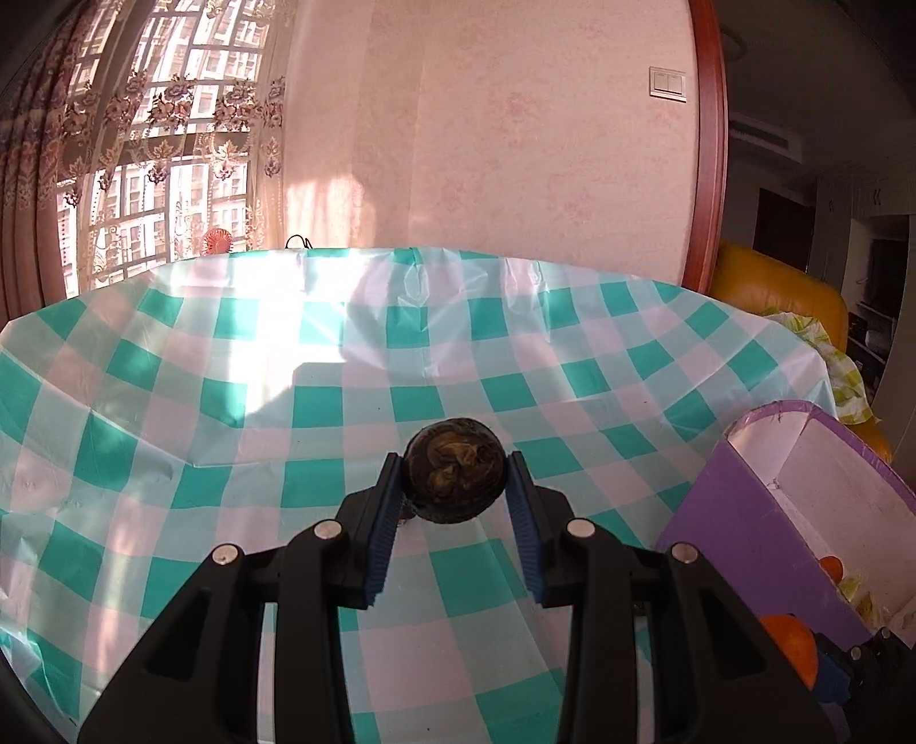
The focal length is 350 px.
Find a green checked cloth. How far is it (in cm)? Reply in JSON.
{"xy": [182, 409], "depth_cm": 27.4}
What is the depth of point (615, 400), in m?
0.434
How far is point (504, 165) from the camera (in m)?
0.785
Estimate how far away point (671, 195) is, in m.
0.594
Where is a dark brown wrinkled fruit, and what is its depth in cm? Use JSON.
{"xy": [453, 471], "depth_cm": 10.7}
